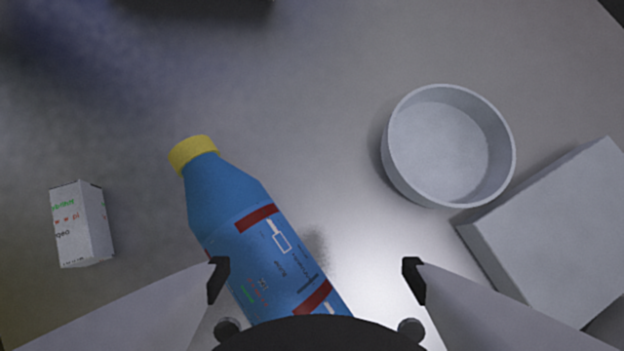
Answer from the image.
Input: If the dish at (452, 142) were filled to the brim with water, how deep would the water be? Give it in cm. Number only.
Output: 2.0
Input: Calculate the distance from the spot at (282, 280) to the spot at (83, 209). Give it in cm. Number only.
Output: 13.4
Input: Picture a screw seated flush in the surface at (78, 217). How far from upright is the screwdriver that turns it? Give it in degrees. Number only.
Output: 0
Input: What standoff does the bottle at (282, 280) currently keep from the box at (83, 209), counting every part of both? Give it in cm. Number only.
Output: 5.6
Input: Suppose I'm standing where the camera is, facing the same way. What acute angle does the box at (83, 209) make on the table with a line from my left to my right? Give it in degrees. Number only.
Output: 70
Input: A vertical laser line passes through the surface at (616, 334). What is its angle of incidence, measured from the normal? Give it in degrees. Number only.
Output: 90
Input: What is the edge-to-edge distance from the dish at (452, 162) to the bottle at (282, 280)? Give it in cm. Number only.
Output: 8.2
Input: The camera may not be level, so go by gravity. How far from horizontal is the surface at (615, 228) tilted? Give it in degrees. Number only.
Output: 0
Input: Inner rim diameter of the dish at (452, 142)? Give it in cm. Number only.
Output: 9.1
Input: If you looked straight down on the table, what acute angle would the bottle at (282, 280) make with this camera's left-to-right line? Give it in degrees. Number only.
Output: 54
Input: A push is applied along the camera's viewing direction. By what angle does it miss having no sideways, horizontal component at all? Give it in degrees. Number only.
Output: 16
